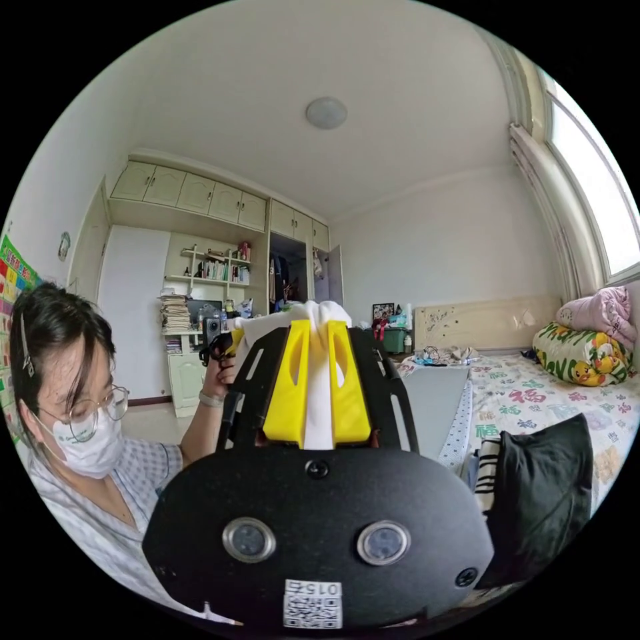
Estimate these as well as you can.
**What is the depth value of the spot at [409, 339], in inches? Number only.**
88.9

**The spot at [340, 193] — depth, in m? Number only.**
2.622

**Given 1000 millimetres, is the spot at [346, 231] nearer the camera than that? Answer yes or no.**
No

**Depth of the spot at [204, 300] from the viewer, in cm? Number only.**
222.9

